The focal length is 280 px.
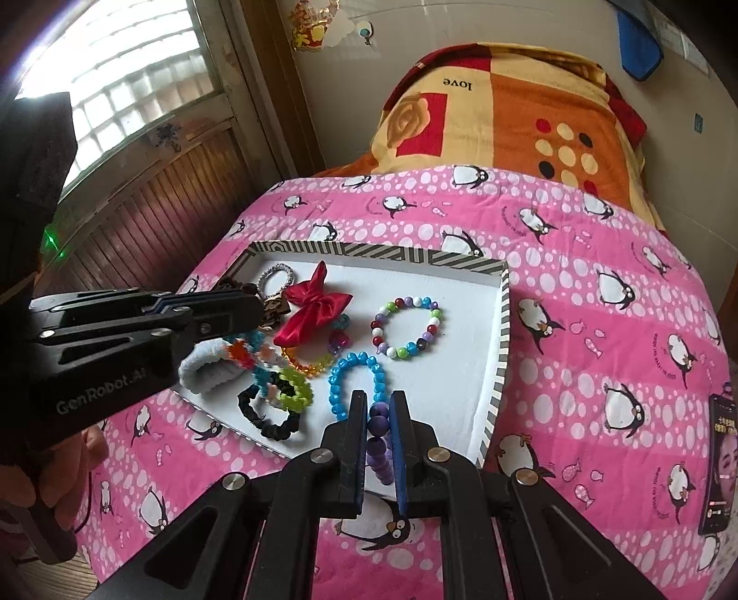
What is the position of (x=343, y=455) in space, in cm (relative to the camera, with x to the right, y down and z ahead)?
(-0.8, 3.6, 7.5)

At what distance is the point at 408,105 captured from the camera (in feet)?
1.35

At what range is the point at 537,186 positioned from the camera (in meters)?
0.31

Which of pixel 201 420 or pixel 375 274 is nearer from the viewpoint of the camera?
pixel 201 420

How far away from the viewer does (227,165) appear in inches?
20.61

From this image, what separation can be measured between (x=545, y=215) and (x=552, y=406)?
0.805 feet

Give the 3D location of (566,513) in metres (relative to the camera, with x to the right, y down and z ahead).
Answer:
(0.045, 0.043, 0.043)

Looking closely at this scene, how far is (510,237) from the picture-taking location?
29.7cm

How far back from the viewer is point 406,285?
0.982 feet

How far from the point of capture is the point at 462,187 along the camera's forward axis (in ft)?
1.13

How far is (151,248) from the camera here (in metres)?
0.42

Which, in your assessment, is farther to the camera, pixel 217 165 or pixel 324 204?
pixel 217 165

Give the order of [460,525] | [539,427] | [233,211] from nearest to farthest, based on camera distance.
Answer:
[460,525]
[539,427]
[233,211]

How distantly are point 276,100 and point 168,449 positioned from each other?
30.37 inches

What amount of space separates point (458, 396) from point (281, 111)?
76.8 cm

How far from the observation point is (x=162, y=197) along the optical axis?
0.41 metres

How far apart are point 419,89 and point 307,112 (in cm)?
37.9
